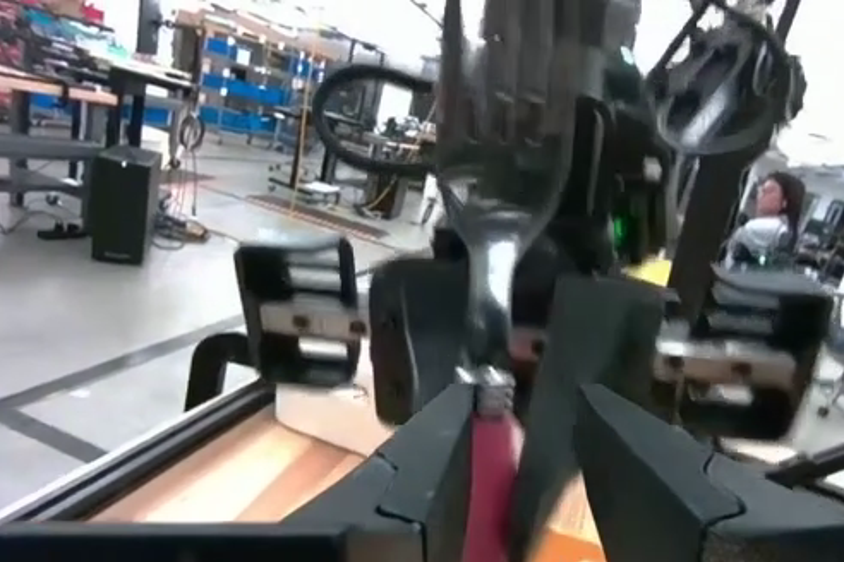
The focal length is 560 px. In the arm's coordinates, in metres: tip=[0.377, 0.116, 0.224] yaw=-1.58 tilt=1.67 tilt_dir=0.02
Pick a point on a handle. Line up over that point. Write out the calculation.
Handle: at (493, 472)
Where the gripper would land: (504, 496)
Error right in the image: about -0.003 m
Error up in the image: about 0.003 m
Image right, in the arm's axes = (cos(yaw), sin(yaw)) = (cos(-1.58), sin(-1.58)) = (-0.009, -1.000)
Image up, in the arm's axes = (-sin(yaw), cos(yaw)) = (1.000, -0.009)
Move = error right * image right + error up * image up = -0.003 * (-0.009, -1.000) + 0.003 * (1.000, -0.009) = (0.003, 0.003) m
New position = tip + move = (0.377, 0.116) + (0.003, 0.003) = (0.380, 0.119) m
Length of the move = sqrt(0.003^2 + 0.003^2) = 0.004 m
Lined up before moving (within 0.02 m)? 0.004 < 0.02, so yes
